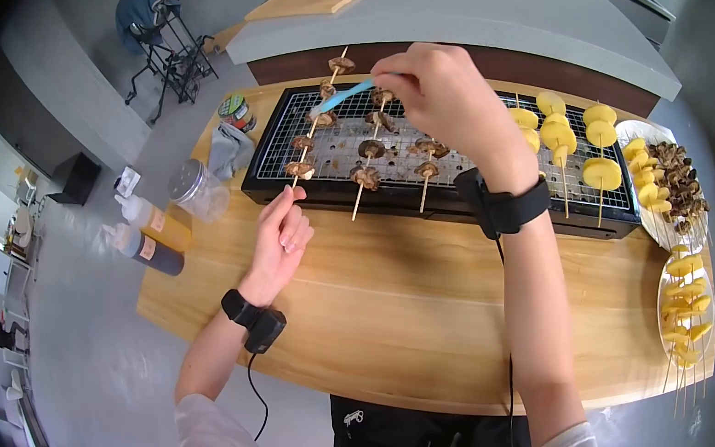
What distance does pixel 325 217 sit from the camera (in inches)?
17.17

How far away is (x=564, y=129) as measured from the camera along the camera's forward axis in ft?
0.93

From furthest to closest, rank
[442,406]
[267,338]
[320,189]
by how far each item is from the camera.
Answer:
[320,189] → [267,338] → [442,406]

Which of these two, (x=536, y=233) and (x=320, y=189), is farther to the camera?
(x=320, y=189)

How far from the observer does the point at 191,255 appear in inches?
18.39

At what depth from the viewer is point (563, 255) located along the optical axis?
32.5 cm

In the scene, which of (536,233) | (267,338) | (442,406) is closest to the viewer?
(536,233)

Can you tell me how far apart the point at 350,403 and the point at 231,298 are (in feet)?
1.08

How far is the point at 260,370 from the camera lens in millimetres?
358

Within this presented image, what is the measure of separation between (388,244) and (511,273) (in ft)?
0.63

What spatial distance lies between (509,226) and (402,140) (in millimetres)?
288

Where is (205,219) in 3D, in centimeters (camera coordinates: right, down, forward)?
(-29.3, -1.1, 48.9)

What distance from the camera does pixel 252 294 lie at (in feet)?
1.16

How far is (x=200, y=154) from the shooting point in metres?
0.55

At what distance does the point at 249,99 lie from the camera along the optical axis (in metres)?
0.61

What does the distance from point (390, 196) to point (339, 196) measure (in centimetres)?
8.0

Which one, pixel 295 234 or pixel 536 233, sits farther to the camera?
pixel 295 234

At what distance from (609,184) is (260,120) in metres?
0.67

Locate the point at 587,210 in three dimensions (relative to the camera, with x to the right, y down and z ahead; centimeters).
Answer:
(29.3, -2.0, 27.4)

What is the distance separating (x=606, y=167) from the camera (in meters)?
0.25

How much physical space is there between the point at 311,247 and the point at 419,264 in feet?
0.53

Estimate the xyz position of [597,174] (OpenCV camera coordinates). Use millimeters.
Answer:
(312, -70, 269)

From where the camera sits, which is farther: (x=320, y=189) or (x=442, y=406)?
(x=320, y=189)
